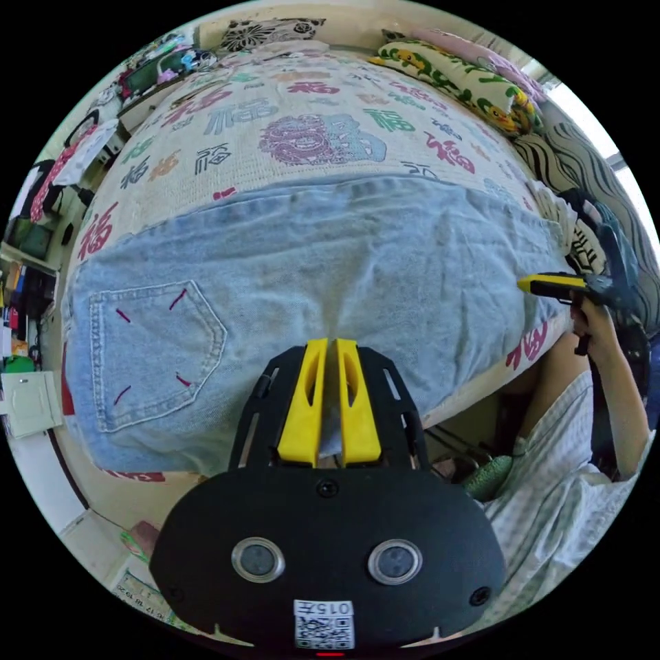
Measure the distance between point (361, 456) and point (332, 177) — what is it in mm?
312

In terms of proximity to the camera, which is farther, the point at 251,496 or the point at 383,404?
the point at 383,404

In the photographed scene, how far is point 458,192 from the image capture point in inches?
9.69

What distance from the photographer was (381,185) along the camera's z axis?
232 millimetres

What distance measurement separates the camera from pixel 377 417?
2.93 inches

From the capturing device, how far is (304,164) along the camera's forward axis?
0.215 m

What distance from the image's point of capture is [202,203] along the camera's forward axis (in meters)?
0.188

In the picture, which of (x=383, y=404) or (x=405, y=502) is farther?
(x=383, y=404)

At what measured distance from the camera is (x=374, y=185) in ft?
0.750

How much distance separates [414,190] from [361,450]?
1.143ft

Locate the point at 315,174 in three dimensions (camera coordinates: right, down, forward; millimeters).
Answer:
(-23, -232, 217)

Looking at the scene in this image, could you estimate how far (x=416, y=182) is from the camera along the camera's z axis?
9.48 inches

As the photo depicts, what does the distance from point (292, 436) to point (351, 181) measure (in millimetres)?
309

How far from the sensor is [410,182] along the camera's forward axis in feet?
0.786

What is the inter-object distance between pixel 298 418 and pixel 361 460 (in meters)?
0.030

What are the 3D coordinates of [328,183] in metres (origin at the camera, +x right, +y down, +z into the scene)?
(-0.006, -0.212, 0.217)

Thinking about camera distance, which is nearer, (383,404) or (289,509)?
(289,509)

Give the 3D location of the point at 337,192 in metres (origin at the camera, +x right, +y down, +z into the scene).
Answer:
(0.007, -0.193, 0.215)

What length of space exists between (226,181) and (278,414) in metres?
0.310

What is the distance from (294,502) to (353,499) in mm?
17

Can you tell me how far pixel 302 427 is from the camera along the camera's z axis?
7.1 cm
